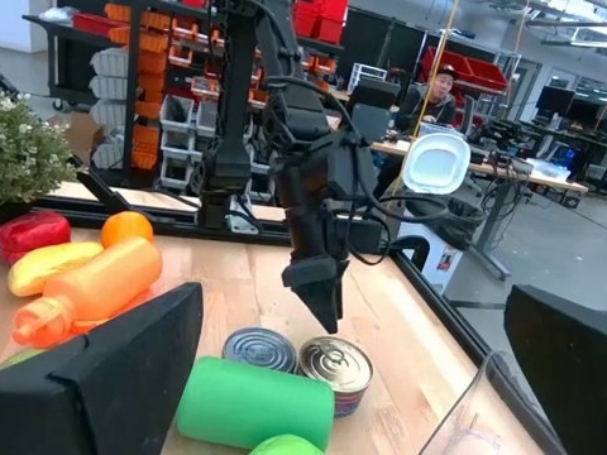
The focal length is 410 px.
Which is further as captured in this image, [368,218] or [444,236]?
[444,236]

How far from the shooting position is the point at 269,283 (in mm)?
655

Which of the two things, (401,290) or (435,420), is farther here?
(401,290)

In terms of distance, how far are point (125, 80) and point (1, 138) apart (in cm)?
233.1

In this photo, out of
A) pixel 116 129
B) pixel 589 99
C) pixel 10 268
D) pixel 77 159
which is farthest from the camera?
pixel 589 99

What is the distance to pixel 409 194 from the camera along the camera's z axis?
2287 mm

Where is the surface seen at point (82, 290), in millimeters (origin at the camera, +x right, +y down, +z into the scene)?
(-240, 68, 447)

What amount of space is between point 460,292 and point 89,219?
2.44m

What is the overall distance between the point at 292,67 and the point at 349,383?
0.38 meters

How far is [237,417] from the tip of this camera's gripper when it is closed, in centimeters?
29.5

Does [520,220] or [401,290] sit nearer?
[401,290]

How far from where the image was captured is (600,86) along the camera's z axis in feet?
16.74

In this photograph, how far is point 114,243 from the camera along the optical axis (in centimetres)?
57.0

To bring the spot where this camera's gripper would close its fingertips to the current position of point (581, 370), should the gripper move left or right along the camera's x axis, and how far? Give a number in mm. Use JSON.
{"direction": "right", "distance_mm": 41}

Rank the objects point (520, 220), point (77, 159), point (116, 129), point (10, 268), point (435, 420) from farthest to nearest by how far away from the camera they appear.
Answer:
point (520, 220) → point (116, 129) → point (77, 159) → point (10, 268) → point (435, 420)

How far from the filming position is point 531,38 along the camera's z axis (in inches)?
201.46

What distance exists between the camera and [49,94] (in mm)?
3599

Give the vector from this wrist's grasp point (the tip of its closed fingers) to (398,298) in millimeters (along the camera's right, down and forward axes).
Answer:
(152, 104, 590)

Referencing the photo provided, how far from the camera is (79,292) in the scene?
1.455 feet

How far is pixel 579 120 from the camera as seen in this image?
4977 millimetres

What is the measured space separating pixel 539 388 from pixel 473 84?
5.07 m

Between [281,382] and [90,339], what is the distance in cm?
33.5

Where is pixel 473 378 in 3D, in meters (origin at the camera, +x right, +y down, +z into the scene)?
(0.235, 0.209, 0.554)

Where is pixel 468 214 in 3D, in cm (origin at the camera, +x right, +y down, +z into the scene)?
(93.1, -7.5, 227.6)

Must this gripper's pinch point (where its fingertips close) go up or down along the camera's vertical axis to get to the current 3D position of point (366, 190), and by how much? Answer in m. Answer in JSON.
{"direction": "up", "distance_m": 0.059}

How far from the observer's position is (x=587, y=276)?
10.739 feet

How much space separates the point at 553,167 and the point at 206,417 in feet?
10.60
